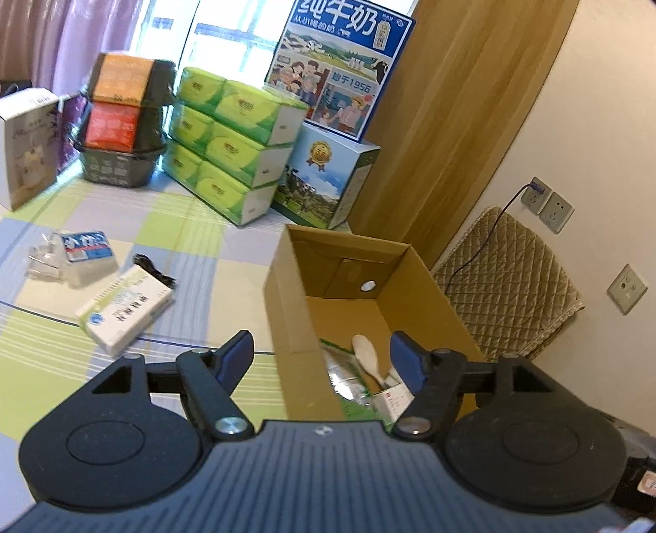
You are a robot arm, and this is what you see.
Q: Quick one: depth of the point at <174, 56> in millimeters? Reply in plain English.
A: Along the camera's viewing axis, the point at <174, 56> is 1163 millimeters out.
Q: Quick one: depth of the point at <213, 284> in millimeters? Reply in plain English.
A: Along the camera's viewing axis, the point at <213, 284> is 447 millimeters out.
Q: Quick one: depth of the point at <578, 199> in millimeters? Reply in plain English.
A: Along the camera's viewing axis, the point at <578, 199> is 606 millimeters out.
Q: Quick one: depth of the point at <554, 361> in millimeters? Reply in plain English.
A: Along the camera's viewing axis, the point at <554, 361> is 621 millimeters out.
